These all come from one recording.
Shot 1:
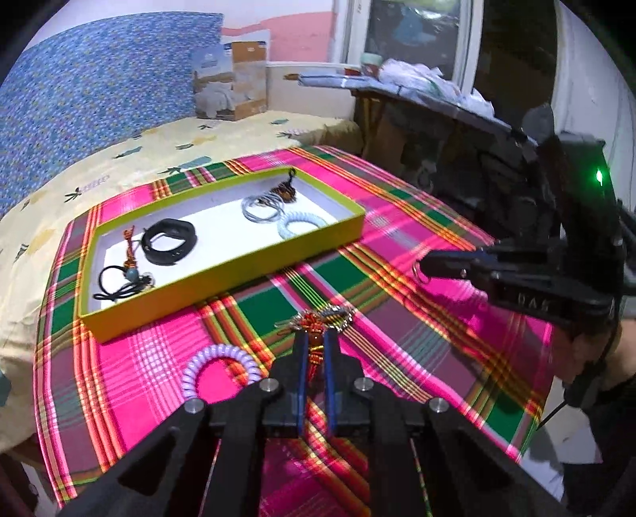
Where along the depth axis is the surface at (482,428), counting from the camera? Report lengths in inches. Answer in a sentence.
The distance from the camera to the surface at (482,428) comes out to 4.6 inches.

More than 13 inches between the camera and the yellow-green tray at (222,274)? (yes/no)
no

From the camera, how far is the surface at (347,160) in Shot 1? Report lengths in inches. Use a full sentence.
In camera coordinates, the surface at (347,160) in Shot 1 has a depth of 18.0 inches.

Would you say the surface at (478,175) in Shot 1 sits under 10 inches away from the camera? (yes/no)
no

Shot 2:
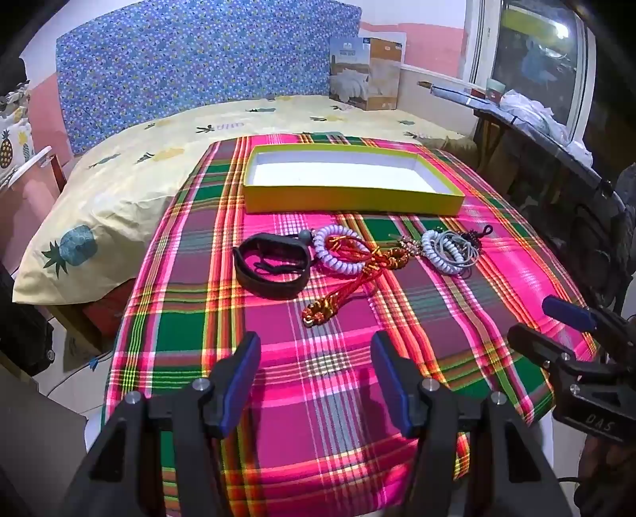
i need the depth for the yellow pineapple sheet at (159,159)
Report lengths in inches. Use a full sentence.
By my estimate, the yellow pineapple sheet at (159,159) is 21.9 inches from the camera.

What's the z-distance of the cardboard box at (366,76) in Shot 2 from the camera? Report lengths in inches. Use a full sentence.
The depth of the cardboard box at (366,76) in Shot 2 is 42.9 inches.

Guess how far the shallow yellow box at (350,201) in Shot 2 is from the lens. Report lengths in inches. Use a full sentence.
The distance from the camera to the shallow yellow box at (350,201) in Shot 2 comes out to 10.2 inches.

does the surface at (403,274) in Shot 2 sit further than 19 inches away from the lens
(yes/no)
no

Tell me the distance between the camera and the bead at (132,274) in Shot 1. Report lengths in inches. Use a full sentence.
The bead at (132,274) in Shot 1 is at a depth of 6.8 inches.

